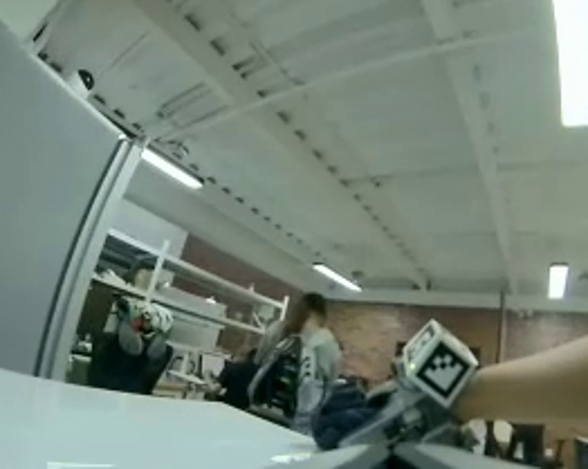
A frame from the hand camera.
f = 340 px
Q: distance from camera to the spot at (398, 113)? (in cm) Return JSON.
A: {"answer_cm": 234.7}
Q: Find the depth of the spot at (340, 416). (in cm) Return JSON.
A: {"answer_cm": 37.6}
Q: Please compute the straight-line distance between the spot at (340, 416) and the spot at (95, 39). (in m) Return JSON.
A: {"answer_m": 3.137}
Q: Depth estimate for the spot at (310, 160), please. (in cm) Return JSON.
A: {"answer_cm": 307.6}
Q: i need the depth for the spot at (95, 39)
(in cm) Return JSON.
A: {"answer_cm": 242.8}
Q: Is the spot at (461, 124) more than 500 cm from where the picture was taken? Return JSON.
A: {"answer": false}
